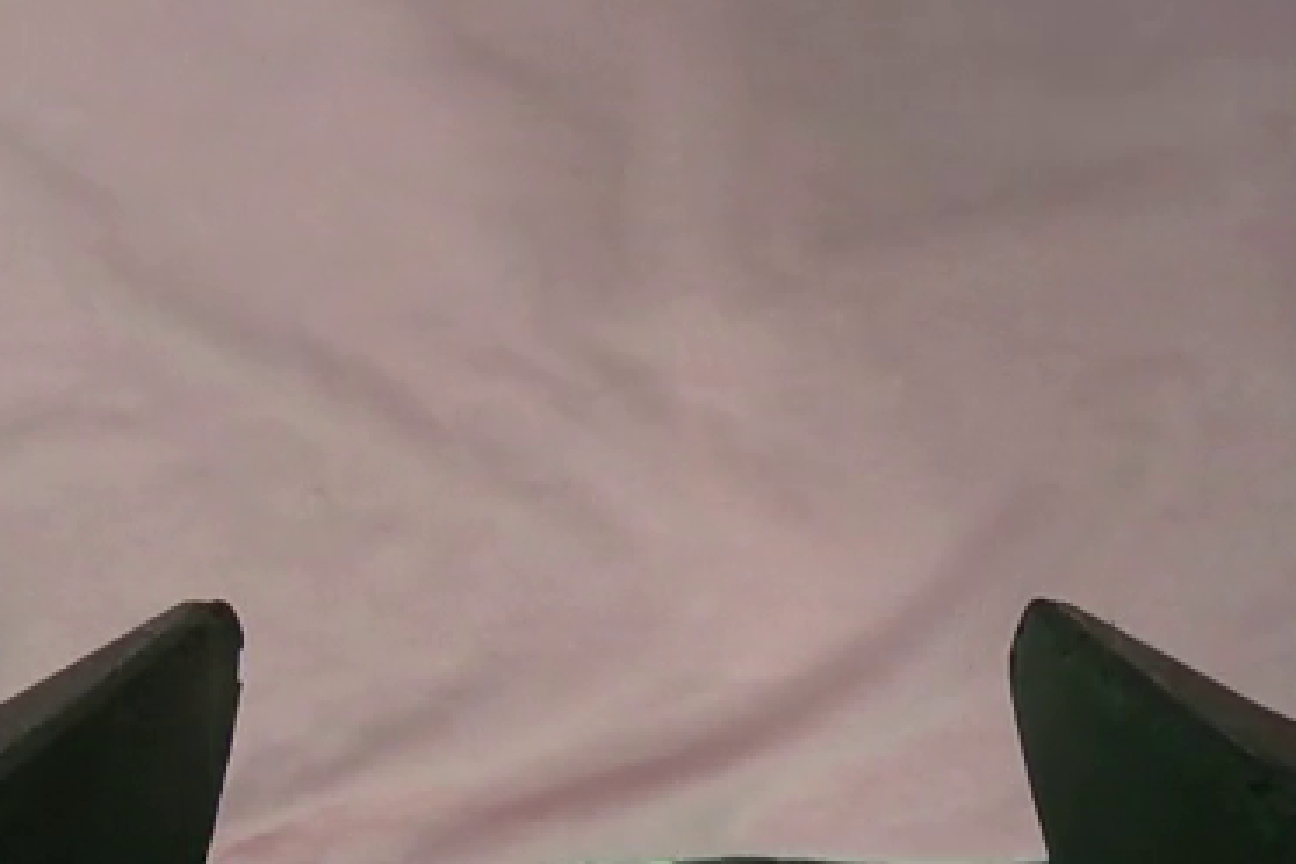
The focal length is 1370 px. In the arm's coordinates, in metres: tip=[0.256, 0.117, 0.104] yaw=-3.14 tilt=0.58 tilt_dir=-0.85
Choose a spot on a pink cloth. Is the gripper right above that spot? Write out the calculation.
Pink cloth: pixel (618, 168)
Spot straight below the gripper: (842, 362)
Offset right in the picture ≈ -0.038 m
Offset up in the picture ≈ 0.029 m
Picture right, in the arm's axes = (cos(yaw), sin(yaw)) = (cos(-3.14), sin(-3.14)) = (-1.000, -0.002)
Picture up, in the arm's axes = (-sin(yaw), cos(yaw)) = (0.002, -1.000)
Move = offset right × picture right + offset up × picture up = -0.038 × (-1.000, -0.002) + 0.029 × (0.002, -1.000) = (0.038, -0.029) m
Goal = tip + move = (0.256, 0.117) + (0.038, -0.029) = (0.294, 0.088) m
Distance to move = √(0.038² + (-0.029)²) = 0.048 m
Lined up (within 0.02 m)? 0.048 ≥ 0.02, so no
